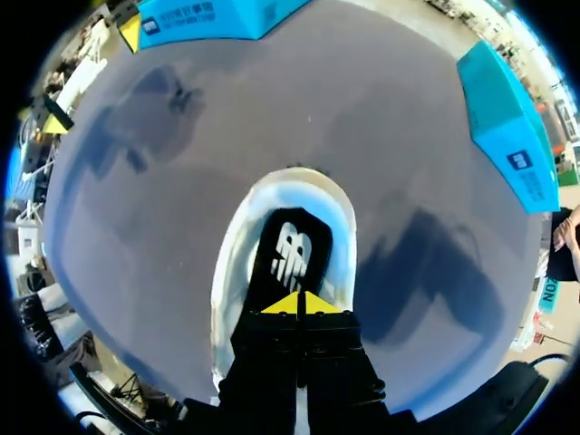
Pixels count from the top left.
Along the camera's viewing axis, the surface at <234, 144> is 0.19m out.
Along the camera's viewing axis, the surface at <212, 116> is 0.19m out.
Along the camera's viewing axis, the surface at <230, 216> is 0.19m out.
Along the camera's viewing axis, the surface at <363, 188> is 0.20m out.
